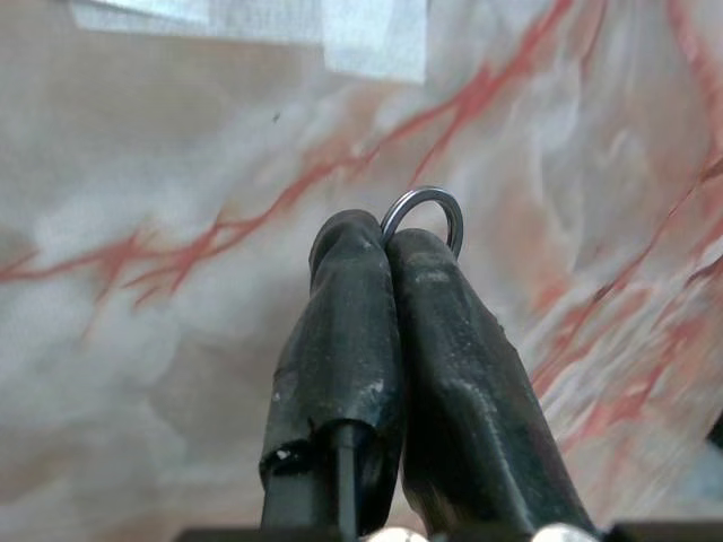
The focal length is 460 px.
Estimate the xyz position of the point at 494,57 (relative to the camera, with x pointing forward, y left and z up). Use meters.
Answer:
(0.154, -0.045, 0.072)

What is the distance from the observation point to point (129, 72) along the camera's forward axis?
0.110 m

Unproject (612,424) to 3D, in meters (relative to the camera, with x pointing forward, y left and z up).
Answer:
(0.325, -0.179, -0.113)

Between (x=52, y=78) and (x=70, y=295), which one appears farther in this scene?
(x=70, y=295)

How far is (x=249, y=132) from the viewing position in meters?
0.131

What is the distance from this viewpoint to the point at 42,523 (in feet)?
0.511

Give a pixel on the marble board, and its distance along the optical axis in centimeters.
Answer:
(170,282), 13.8 centimeters

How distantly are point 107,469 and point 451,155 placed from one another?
165mm

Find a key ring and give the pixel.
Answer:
(426, 212)

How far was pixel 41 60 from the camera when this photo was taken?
101mm

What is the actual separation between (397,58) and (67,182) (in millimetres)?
99

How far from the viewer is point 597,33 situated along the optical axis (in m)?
0.168

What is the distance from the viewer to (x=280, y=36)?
0.124 meters

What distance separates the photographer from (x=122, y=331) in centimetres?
13.8

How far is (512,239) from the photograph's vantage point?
0.649 ft

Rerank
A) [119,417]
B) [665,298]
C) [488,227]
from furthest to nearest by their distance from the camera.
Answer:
[665,298]
[488,227]
[119,417]

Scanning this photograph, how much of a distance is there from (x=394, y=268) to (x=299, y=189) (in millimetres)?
75

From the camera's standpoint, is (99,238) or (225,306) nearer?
(99,238)

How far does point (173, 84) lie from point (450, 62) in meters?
0.086
